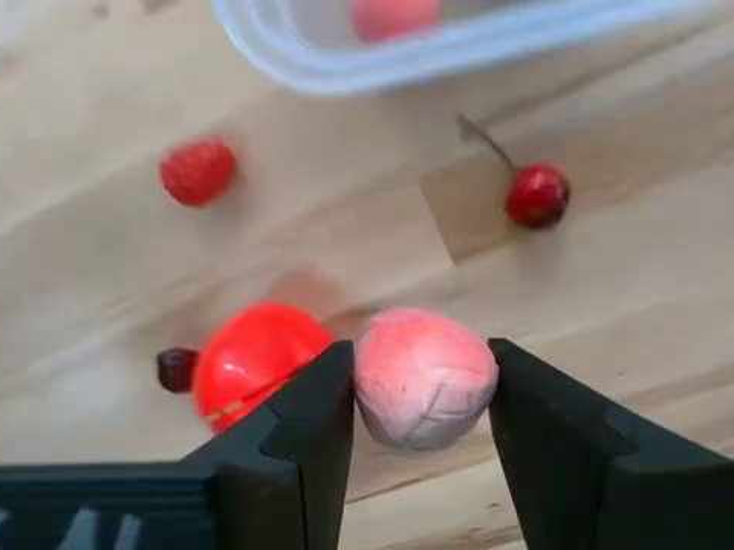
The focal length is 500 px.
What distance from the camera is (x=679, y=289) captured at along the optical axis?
0.187 meters

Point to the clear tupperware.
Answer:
(494, 35)

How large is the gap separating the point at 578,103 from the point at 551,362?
101 millimetres

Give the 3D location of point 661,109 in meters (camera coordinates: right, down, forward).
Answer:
(0.104, -0.059, 0.172)

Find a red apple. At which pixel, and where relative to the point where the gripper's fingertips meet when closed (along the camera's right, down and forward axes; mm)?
(253, 362), offset (-52, 11, 61)

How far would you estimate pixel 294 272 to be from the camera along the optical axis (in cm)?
20.7

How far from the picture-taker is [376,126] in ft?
0.613

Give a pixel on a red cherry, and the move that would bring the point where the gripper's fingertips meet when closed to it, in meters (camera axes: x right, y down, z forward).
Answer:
(539, 194), offset (0.045, -0.046, 0.058)

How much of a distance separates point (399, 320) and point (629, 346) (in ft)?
0.457

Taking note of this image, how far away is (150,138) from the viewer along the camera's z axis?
201mm

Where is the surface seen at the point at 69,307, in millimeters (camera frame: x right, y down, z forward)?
(-134, 15, 226)

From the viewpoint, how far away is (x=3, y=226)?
0.723 ft

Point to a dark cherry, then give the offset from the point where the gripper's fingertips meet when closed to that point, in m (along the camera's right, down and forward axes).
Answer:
[176, 368], offset (-0.092, 0.020, 0.097)

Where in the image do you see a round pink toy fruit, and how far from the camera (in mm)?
(425, 379), 88 mm

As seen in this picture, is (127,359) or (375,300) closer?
(375,300)

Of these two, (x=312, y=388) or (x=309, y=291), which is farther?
(x=309, y=291)

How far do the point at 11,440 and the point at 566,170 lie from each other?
0.289 m

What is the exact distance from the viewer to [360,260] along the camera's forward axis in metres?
0.202

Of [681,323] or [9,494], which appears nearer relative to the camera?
[9,494]

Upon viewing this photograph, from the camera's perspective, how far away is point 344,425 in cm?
8.5

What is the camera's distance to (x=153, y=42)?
191 mm

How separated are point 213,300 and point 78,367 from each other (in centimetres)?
7.8

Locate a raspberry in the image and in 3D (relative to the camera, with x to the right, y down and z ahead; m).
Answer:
(199, 170), at (-0.061, -0.038, 0.183)
